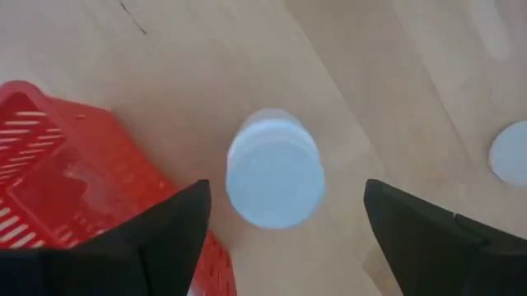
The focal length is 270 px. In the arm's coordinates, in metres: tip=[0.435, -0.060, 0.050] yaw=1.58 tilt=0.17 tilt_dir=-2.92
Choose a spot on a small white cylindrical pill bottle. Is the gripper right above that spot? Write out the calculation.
Small white cylindrical pill bottle: pixel (273, 168)
Where the gripper would land: (287, 193)
Error right in the picture ~ -0.007 m
Error up in the picture ~ 0.014 m
Picture right, in the arm's axes = (cos(yaw), sin(yaw)) = (cos(1.58), sin(1.58)) = (-0.009, 1.000)
Picture up, in the arm's axes = (-sin(yaw), cos(yaw)) = (-1.000, -0.009)
Move = error right * picture right + error up * picture up = -0.007 * (-0.009, 1.000) + 0.014 * (-1.000, -0.009) = (-0.014, -0.007) m
Target = tip + move = (0.435, -0.060) + (-0.014, -0.007) = (0.421, -0.067) m
Distance to move = sqrt((-0.014)**2 + (-0.007)**2) = 0.016 m
Lined up (within 0.02 m)? 0.016 < 0.02, so yes
